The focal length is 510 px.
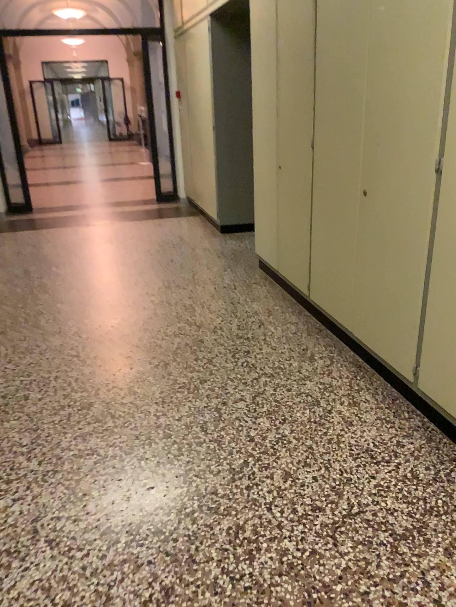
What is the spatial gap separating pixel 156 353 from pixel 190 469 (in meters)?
1.09

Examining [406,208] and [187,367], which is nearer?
[406,208]

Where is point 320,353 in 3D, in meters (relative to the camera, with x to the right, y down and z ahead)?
(0.55, 0.33, 2.98)

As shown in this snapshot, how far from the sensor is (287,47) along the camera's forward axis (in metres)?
3.23

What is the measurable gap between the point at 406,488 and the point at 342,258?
1345mm

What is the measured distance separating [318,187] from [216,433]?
1.61m

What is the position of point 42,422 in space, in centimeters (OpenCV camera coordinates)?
(-90, 61, 247)

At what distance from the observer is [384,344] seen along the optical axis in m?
2.58

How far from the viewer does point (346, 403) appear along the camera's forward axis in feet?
8.19

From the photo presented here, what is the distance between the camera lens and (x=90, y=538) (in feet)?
5.89

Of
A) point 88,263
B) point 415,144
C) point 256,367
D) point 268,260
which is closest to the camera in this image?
point 415,144

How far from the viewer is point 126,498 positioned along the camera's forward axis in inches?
77.7

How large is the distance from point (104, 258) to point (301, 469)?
3.44 m

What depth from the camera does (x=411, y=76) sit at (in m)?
2.06

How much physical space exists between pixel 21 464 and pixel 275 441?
43.7 inches

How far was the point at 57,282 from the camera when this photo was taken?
14.4 ft

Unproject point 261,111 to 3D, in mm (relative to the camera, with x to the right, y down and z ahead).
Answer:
(261, -1412, 3842)

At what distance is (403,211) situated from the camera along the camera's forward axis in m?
2.24

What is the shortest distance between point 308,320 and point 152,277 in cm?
159

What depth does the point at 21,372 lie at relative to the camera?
116 inches

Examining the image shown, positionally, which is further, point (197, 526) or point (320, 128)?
point (320, 128)

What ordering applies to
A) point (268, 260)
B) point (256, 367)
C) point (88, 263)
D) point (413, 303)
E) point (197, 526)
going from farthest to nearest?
point (88, 263)
point (268, 260)
point (256, 367)
point (413, 303)
point (197, 526)
